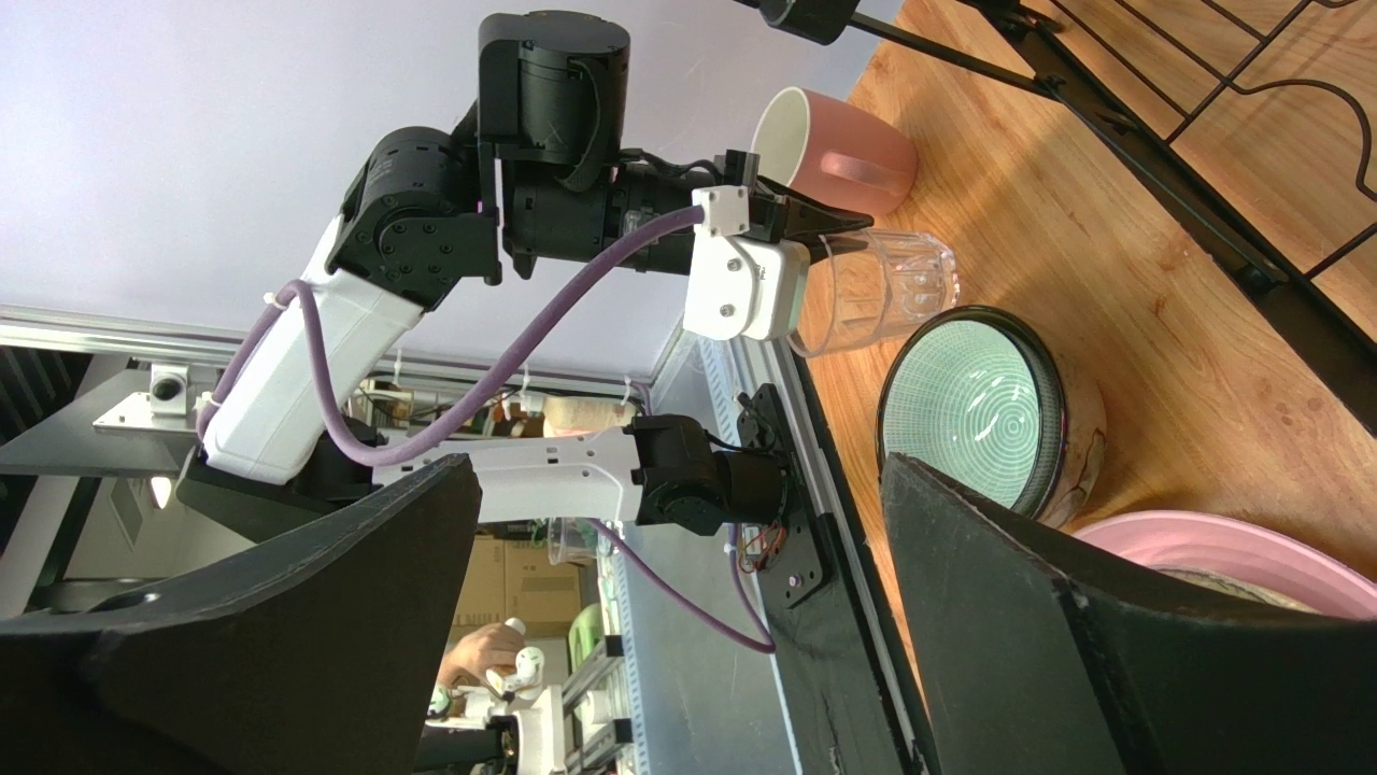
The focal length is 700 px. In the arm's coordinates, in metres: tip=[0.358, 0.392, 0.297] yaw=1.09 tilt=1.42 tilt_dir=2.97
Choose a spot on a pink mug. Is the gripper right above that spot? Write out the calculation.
Pink mug: at (829, 149)
Spot straight below the gripper: (1343, 536)
Offset right in the picture: about -0.167 m
Offset up in the picture: about 0.270 m
Picture right, in the arm's axes = (cos(yaw), sin(yaw)) = (cos(1.09), sin(1.09)) = (0.462, 0.887)
Picture up, in the arm's axes = (-sin(yaw), cos(yaw)) = (-0.887, 0.462)
Move = offset right * picture right + offset up * picture up = -0.167 * (0.462, 0.887) + 0.270 * (-0.887, 0.462) = (-0.317, -0.023) m
Goal = tip + move = (0.358, 0.392) + (-0.317, -0.023) = (0.041, 0.369) m
Length of the move = sqrt((-0.317)^2 + (-0.023)^2) = 0.318 m
Lined up (within 0.02 m)? 0.318 >= 0.02, so no
